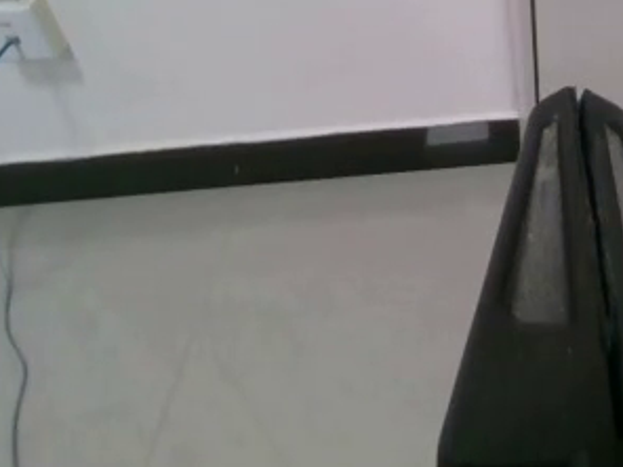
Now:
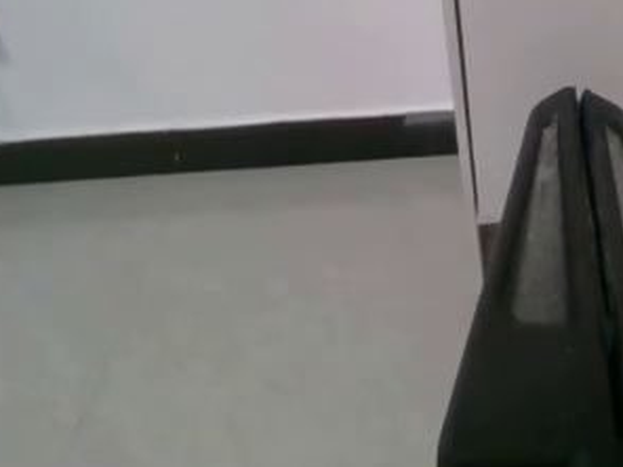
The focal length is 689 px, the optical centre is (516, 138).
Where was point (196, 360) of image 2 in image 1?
[269, 364]
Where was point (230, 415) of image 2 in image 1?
[305, 415]
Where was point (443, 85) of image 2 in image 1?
[496, 94]
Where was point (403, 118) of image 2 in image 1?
[457, 127]
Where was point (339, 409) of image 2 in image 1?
[411, 408]
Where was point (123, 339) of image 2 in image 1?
[196, 345]
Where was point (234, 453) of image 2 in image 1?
[311, 452]
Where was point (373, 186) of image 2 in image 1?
[429, 194]
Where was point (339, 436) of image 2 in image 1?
[412, 434]
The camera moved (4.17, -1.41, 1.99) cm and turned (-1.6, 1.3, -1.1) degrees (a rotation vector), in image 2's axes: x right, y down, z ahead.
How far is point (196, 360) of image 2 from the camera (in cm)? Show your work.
Same point in image 1: (269, 364)
Lens distortion: small
Corrected for the turn = (269, 364) rotated by (1.6, -1.3, 1.1) degrees = (249, 340)
Shift in x = 249 − 196 = 53 px
Pixels from centre = 249 − 516 = -267 px
Depth = (focal length × move right − pixels from centre × move ahead) / shift = (689 × 4.17 − (-267) × 1.99) / 53 = (2873.13 − (-531.33)) / 53 = 3404.46 / 53 = 64.2 cm
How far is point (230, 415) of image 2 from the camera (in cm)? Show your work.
Same point in image 1: (305, 415)
Lens distortion: small
Corrected for the turn = (305, 415) rotated by (1.6, -1.3, 1.1) degrees = (285, 391)
Shift in x = 285 − 230 = 55 px
Pixels from centre = 285 − 516 = -231 px
Depth = (focal length × move right − pixels from centre × move ahead) / shift = (689 × 4.17 − (-231) × 1.99) / 55 = (2873.13 − (-459.69)) / 55 = 3332.82 / 55 = 60.6 cm
